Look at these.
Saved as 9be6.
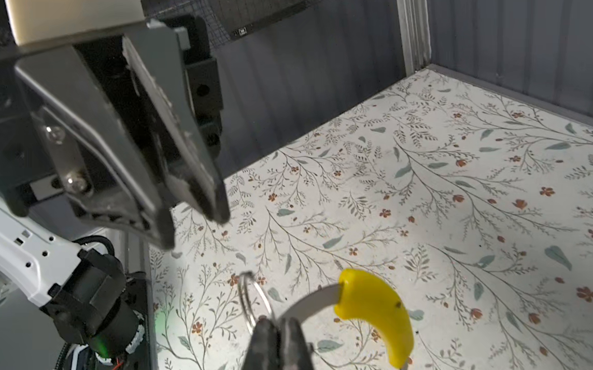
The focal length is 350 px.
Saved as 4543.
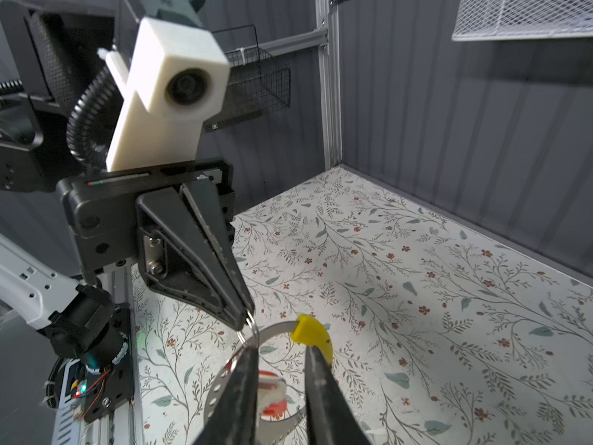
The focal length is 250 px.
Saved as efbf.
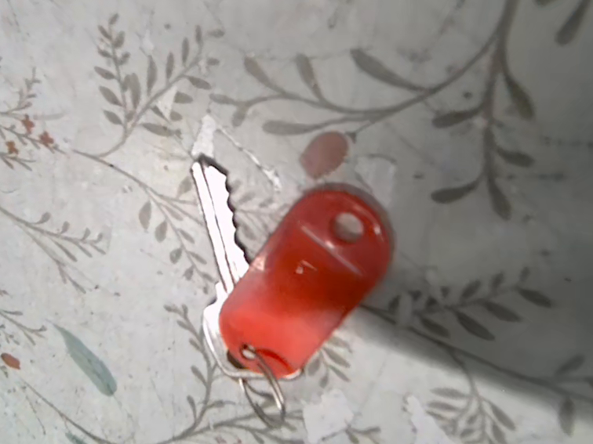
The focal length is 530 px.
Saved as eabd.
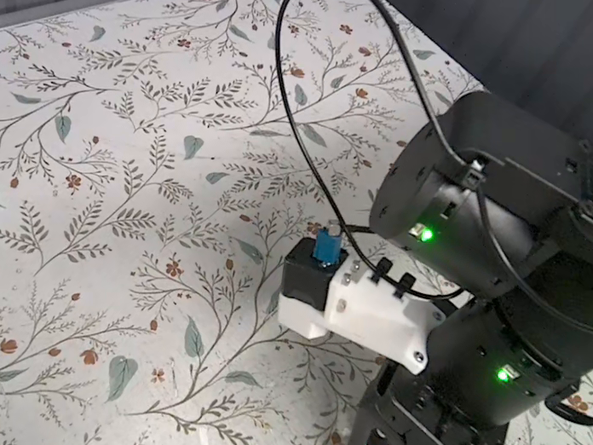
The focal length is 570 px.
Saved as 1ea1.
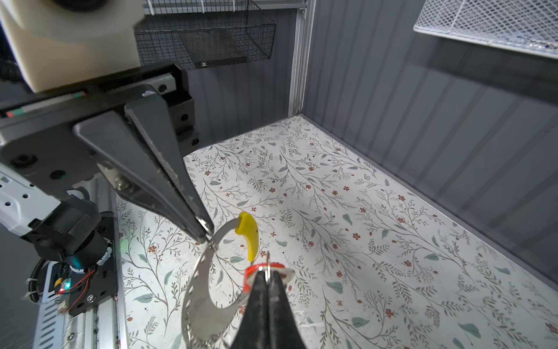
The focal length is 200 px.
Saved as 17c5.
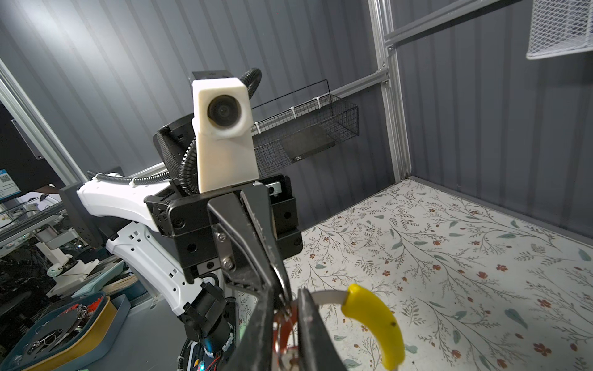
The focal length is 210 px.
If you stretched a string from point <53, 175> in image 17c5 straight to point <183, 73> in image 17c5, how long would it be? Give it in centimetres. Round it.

47

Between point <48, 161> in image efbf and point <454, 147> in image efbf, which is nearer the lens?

point <454, 147> in image efbf

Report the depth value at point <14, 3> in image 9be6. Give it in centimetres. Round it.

12

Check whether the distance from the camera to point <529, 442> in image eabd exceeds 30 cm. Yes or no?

yes

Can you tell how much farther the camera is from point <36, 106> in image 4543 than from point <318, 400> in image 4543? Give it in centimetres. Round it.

9

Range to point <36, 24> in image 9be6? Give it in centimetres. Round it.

13

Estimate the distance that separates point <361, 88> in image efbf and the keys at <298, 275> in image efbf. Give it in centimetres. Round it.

4

